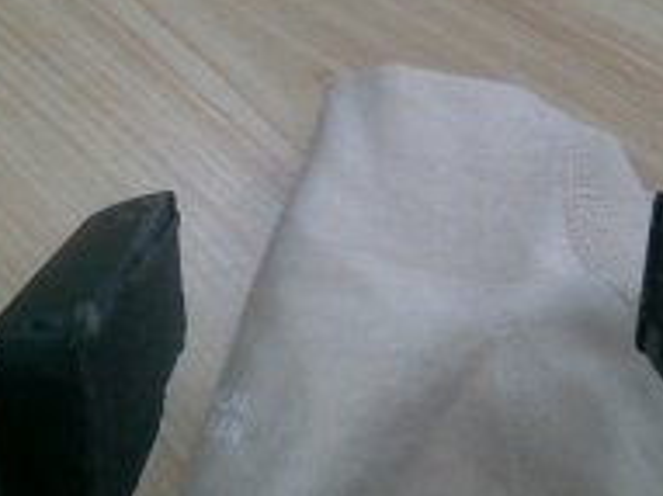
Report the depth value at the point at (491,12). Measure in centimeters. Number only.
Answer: 16.7
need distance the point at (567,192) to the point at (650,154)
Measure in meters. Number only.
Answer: 0.037
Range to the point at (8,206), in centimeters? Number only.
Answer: 15.2
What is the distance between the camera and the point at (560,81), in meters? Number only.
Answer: 0.158
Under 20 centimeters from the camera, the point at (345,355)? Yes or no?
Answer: Yes
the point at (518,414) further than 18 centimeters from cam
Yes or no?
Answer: No
